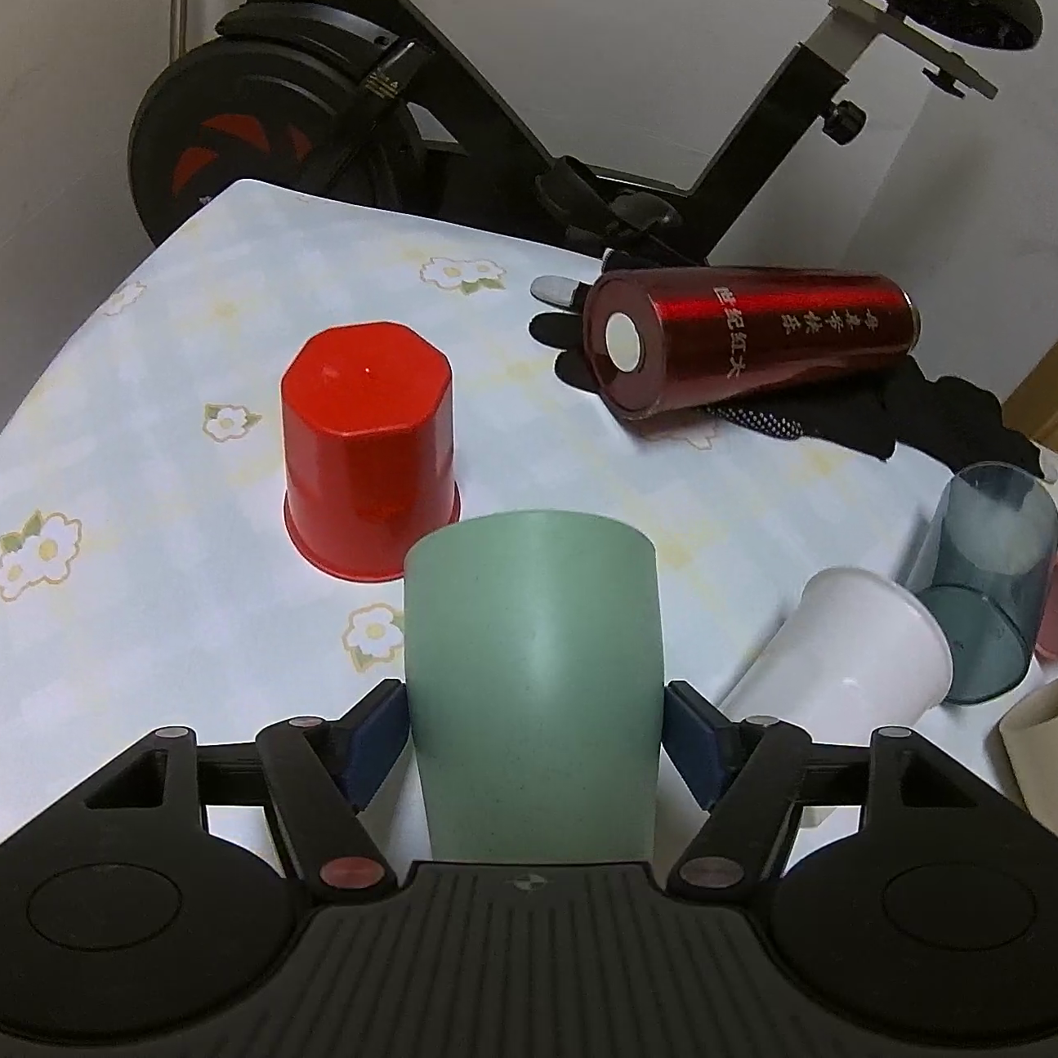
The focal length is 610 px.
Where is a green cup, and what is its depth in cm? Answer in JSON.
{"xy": [535, 691], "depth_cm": 11.8}
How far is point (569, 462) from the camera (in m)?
0.24
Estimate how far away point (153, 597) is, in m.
0.17
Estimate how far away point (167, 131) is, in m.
0.52
